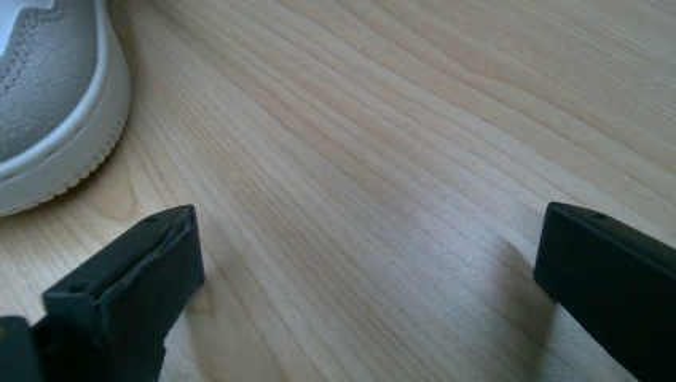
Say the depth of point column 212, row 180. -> ~112 millimeters
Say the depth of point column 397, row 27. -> ~146 millimeters
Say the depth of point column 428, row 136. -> ~120 millimeters
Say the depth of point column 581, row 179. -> ~112 millimeters
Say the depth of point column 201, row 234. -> ~103 millimeters
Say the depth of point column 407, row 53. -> ~139 millimeters
